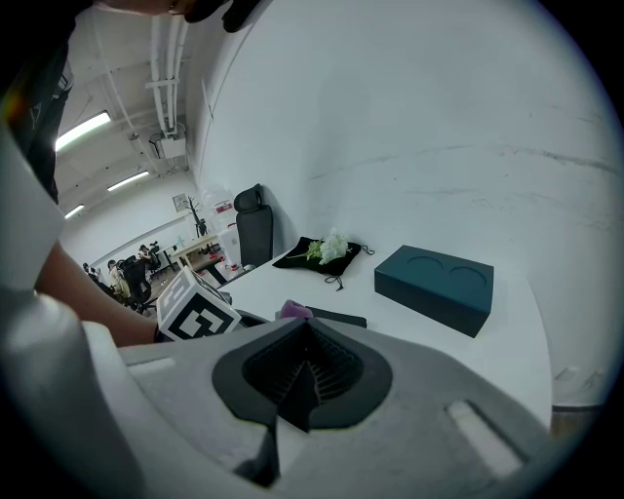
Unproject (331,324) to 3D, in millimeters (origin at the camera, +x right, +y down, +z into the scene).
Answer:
(14, 49, 88)

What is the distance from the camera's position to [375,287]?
1.131 feet

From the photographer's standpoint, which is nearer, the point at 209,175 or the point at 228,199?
the point at 228,199

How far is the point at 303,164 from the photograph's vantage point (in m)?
0.600

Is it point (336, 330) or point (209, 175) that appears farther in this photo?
point (209, 175)

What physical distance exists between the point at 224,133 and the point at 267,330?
5.380 feet

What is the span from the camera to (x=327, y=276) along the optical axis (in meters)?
0.471

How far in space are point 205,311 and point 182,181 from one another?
554.4cm

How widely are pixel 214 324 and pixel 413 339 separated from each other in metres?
0.314

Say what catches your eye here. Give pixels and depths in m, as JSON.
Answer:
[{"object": "box", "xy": [435, 277], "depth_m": 0.242}]

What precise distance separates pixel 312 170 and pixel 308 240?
13.04 inches

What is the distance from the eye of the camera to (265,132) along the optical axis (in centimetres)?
67.7

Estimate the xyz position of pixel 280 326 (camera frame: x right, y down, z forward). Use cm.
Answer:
(-1.8, 4.9, 8.3)

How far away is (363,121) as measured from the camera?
0.354 meters

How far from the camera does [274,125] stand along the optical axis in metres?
0.608

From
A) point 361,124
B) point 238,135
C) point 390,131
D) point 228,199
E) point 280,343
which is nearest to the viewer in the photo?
point 280,343

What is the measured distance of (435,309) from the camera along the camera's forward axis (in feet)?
0.716

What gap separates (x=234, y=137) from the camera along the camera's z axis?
948 millimetres
